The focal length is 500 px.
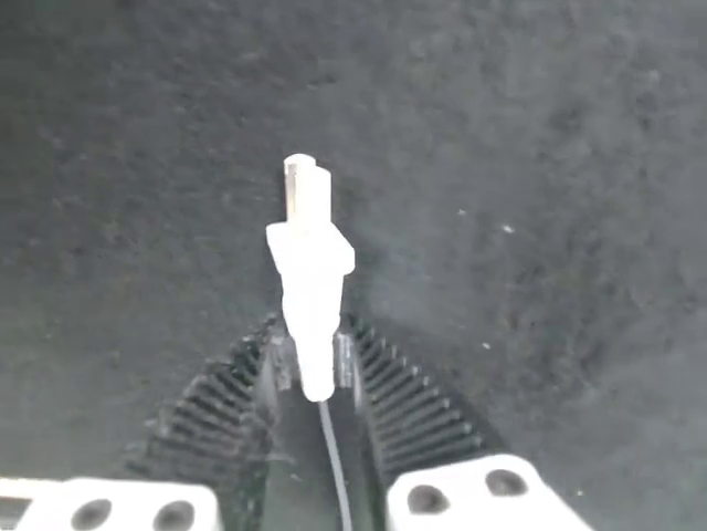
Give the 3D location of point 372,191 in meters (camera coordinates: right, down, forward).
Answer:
(0.006, -0.015, 0.112)

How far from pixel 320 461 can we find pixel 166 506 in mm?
70

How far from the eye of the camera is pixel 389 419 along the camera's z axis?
0.091 m

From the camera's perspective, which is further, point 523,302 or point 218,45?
point 523,302

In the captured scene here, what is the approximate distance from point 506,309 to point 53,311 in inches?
4.23

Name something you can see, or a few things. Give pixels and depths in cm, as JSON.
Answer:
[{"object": "white two-prong plug", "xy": [309, 261], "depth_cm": 10.8}]

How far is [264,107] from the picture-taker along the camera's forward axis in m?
0.104

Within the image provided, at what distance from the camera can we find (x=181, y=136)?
0.105 m

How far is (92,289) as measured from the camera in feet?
0.375

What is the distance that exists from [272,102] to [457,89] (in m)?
0.039

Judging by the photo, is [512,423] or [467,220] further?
[512,423]

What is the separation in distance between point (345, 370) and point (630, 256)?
0.245 ft

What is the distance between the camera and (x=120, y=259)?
0.113 m

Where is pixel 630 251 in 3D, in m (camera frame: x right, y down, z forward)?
(0.069, -0.002, 0.123)

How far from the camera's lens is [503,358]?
0.130m

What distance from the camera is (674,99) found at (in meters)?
0.111

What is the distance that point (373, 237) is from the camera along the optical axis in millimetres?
116

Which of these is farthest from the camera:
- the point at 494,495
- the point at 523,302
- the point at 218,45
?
the point at 523,302
